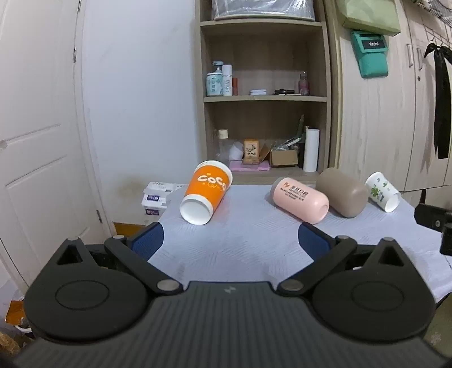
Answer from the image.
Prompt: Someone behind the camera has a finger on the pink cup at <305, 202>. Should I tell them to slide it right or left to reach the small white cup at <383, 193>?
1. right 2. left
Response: 1

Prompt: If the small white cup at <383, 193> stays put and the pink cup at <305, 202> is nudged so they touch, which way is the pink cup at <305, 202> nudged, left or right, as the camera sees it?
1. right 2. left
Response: 1

